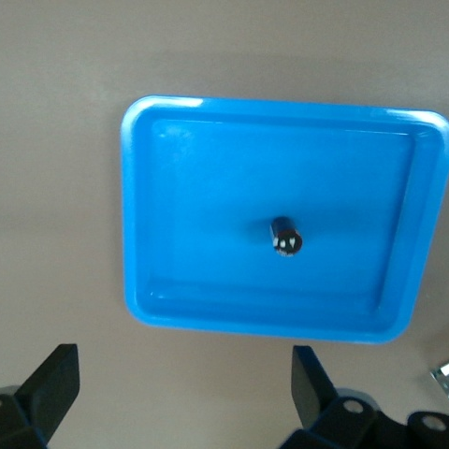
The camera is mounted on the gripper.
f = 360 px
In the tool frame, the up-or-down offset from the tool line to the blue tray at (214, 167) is 10.8 centimetres up.
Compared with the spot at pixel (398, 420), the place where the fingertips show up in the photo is higher.
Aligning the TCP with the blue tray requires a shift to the right.
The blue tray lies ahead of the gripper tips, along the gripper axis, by 25.0 centimetres.
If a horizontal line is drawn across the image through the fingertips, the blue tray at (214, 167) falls above it.
